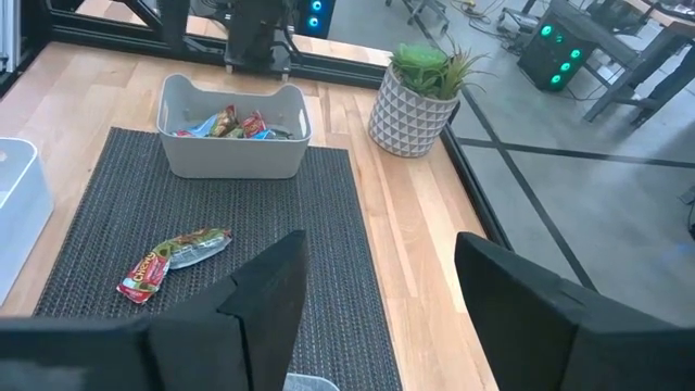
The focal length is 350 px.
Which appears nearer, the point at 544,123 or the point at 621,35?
the point at 544,123

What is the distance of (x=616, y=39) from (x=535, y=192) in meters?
2.010

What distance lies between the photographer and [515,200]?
200.9cm

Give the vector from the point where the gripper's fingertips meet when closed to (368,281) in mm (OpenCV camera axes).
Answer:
(18, 94, 342)

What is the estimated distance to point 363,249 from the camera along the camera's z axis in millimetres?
483

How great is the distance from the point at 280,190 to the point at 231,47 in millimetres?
334

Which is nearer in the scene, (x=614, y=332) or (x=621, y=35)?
(x=614, y=332)

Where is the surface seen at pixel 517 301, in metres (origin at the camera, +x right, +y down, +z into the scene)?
(0.036, 0.023, 0.073)

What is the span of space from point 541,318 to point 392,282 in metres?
0.405

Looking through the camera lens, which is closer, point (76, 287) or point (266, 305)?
point (266, 305)

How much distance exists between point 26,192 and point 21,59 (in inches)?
13.80

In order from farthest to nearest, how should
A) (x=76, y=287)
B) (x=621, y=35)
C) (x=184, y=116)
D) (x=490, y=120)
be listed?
(x=621, y=35) > (x=490, y=120) > (x=184, y=116) > (x=76, y=287)

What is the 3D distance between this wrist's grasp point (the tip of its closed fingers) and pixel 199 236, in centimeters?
34.8

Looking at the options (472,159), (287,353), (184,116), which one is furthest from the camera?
(472,159)

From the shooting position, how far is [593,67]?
3.418 metres

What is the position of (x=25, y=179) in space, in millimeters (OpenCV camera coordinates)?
(-314, -13, 342)

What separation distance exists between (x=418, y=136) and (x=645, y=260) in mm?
1934

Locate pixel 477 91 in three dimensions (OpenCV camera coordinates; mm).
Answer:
(1074, -836, 2892)

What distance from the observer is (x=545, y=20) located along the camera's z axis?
11.130ft

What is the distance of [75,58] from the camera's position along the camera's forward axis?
59.1cm

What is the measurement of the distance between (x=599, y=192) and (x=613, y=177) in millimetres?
305

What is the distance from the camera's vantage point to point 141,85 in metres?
0.588

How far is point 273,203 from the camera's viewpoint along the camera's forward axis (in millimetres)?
494

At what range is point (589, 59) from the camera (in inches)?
134.85

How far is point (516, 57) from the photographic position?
3.677 m

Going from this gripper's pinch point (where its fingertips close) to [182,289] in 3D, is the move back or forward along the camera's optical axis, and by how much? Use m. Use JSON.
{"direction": "forward", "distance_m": 0.275}

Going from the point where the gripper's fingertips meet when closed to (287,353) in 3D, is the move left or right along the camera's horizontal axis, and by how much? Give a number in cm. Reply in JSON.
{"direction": "left", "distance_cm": 2.5}
